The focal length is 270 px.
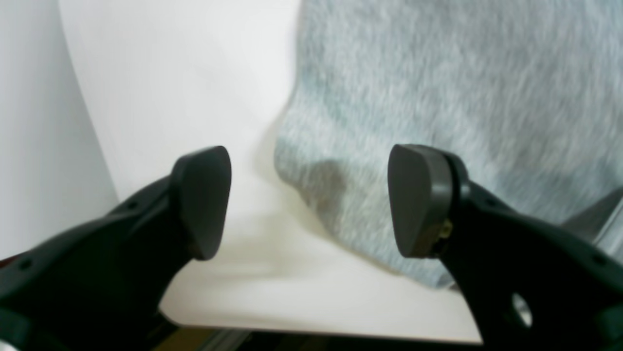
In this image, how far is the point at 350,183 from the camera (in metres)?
0.202

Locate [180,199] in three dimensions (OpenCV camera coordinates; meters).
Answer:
(-0.039, 0.006, 0.076)

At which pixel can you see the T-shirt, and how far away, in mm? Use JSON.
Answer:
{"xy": [462, 98], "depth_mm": 162}

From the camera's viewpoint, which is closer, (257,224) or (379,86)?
(379,86)

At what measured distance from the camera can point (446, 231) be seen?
76 millimetres

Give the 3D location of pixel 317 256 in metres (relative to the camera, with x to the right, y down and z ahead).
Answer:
(0.000, 0.068, 0.231)

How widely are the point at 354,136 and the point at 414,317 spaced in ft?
0.485

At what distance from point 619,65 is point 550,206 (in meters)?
0.080

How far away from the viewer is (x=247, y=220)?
0.830 ft

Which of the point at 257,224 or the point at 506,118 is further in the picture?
the point at 257,224

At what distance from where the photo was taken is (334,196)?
209 mm

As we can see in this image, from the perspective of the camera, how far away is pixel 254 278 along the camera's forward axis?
26.4 cm

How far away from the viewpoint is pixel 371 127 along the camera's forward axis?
188 mm

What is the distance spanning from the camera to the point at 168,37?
26.0cm

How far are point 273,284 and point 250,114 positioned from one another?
161 mm

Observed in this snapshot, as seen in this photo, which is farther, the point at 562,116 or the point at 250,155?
the point at 250,155

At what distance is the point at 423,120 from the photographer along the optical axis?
6.86 inches
